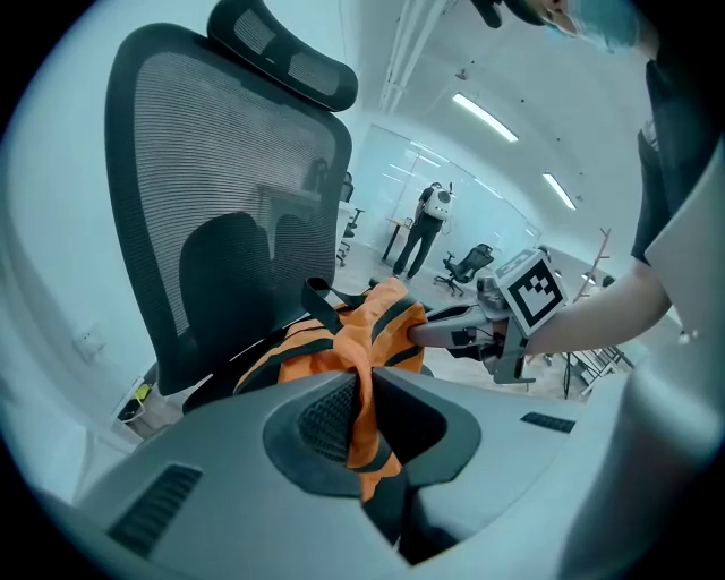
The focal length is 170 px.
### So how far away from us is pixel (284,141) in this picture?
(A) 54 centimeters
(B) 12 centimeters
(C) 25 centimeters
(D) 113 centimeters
C

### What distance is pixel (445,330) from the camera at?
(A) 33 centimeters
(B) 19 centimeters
B

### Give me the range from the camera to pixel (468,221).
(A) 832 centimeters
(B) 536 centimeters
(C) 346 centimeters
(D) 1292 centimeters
C

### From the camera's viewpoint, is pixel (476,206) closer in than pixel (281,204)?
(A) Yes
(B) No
B

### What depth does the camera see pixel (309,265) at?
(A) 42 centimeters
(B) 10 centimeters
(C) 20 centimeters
A

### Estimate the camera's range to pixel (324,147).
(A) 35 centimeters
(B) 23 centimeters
A

